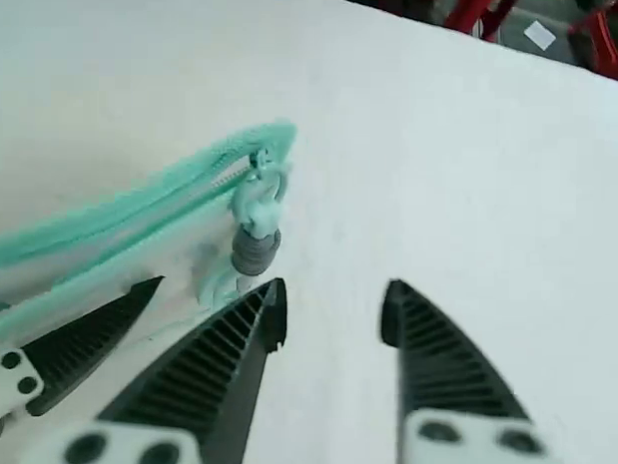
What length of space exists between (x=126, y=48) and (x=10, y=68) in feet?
0.294

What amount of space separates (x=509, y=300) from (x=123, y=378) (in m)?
0.326

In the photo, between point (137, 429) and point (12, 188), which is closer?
point (137, 429)

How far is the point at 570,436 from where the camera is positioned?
38.7 cm

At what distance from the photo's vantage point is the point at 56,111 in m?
0.355

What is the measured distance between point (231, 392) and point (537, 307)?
39.5cm

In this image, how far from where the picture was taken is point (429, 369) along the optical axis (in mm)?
96

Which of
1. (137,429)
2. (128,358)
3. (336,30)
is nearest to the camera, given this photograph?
(137,429)

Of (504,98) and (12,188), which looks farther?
(504,98)

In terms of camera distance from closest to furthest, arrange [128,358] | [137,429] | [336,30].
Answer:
1. [137,429]
2. [128,358]
3. [336,30]

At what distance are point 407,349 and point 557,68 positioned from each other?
1.637 ft

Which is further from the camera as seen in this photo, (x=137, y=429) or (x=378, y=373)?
(x=378, y=373)

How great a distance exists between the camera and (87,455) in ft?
0.238

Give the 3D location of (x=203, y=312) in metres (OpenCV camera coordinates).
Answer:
(-0.079, 0.060, 0.336)

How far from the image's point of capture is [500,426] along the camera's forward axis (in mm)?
79

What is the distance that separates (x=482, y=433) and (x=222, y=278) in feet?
0.928

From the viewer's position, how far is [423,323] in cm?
11.4

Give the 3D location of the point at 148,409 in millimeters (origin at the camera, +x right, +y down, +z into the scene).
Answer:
(-31, 34, 86)

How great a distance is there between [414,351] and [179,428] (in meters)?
0.053

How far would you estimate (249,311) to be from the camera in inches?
4.85

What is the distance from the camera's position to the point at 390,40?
45.1 cm

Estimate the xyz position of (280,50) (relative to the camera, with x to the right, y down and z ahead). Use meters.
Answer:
(-0.027, -0.168, 0.419)

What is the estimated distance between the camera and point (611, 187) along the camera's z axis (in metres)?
0.460
